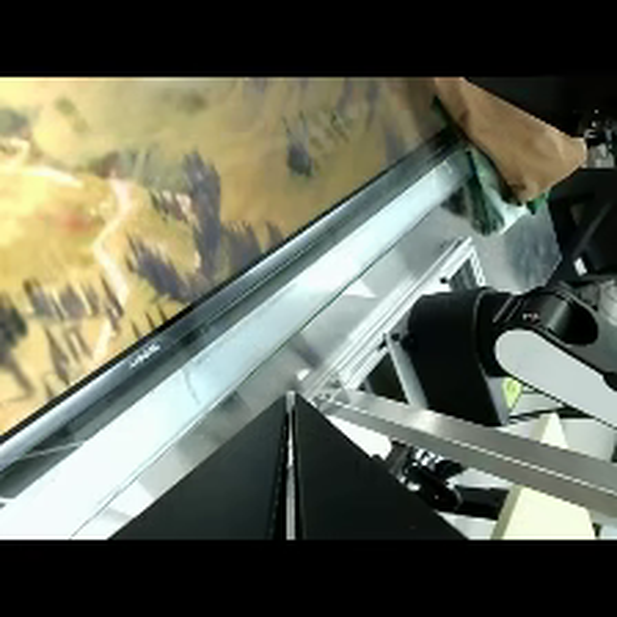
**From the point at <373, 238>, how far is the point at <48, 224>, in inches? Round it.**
It comes to 14 inches.

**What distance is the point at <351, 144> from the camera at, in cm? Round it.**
It's 67 centimetres away.

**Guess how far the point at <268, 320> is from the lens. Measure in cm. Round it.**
The point at <268, 320> sits about 53 centimetres away.

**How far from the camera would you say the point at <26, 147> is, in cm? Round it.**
I'd say 39 centimetres.

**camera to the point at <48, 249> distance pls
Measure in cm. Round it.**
The depth is 40 centimetres.

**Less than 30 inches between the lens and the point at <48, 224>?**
Yep.

